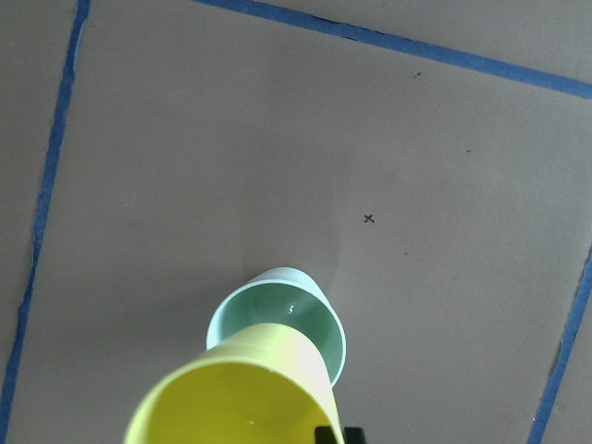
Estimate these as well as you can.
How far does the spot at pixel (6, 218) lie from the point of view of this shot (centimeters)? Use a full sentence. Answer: The depth of the spot at pixel (6, 218) is 31.8 cm.
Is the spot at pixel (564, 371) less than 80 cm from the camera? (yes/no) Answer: yes
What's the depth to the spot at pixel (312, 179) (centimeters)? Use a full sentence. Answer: Measured from the camera, the spot at pixel (312, 179) is 30.8 cm away.
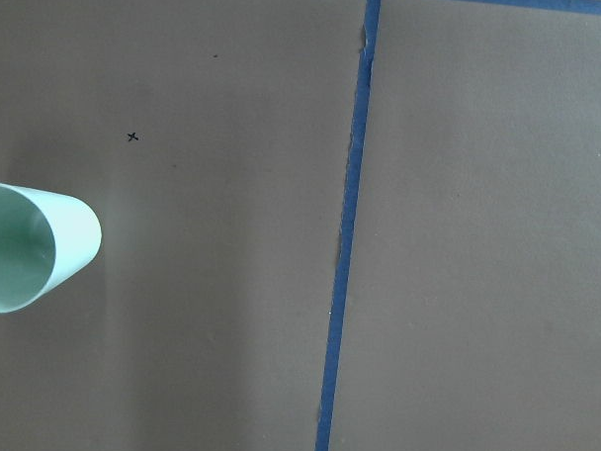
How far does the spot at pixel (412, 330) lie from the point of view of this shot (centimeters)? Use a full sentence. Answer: The depth of the spot at pixel (412, 330) is 34.5 cm.
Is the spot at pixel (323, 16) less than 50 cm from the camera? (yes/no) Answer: yes
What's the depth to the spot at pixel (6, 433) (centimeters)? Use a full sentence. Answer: Measured from the camera, the spot at pixel (6, 433) is 35.5 cm away.
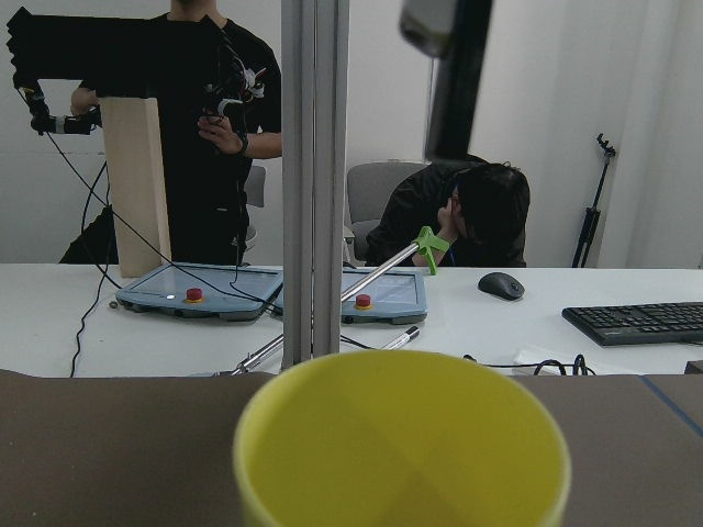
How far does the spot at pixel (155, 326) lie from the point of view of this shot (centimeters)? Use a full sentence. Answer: The depth of the spot at pixel (155, 326) is 94.8 cm.
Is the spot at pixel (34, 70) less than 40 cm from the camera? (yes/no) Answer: no
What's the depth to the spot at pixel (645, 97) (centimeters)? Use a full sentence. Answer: Measured from the camera, the spot at pixel (645, 97) is 211.0 cm away.
